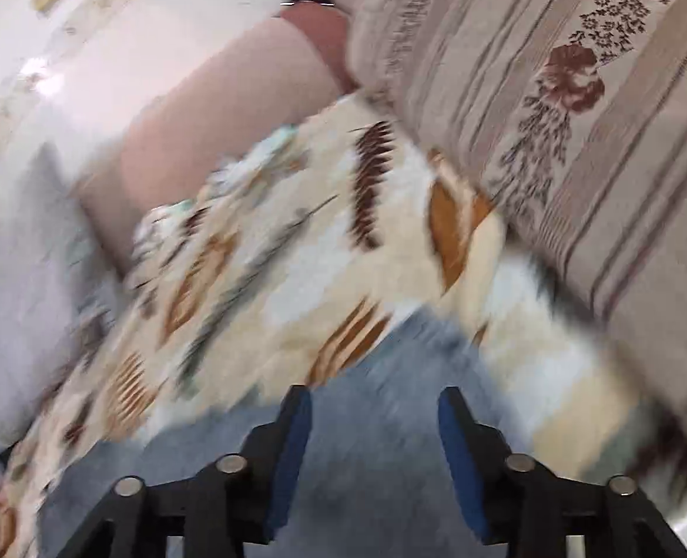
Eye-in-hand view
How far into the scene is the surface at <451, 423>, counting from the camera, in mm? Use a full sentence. The estimated depth of the surface at <451, 423> from the camera is 95 mm.
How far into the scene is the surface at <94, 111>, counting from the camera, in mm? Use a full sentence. The estimated depth of the surface at <94, 111> from the camera is 701 mm.
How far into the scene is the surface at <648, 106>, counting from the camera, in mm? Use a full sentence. The estimated depth of the surface at <648, 106> from the camera is 120 mm.
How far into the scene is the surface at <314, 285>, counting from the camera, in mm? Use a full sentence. The estimated depth of the surface at <314, 285> from the camera is 335 mm.
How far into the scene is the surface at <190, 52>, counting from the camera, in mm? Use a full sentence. The estimated depth of the surface at <190, 52> from the camera is 711 mm.
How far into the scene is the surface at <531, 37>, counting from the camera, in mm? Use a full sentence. The estimated depth of the surface at <531, 37> from the camera is 193 mm.
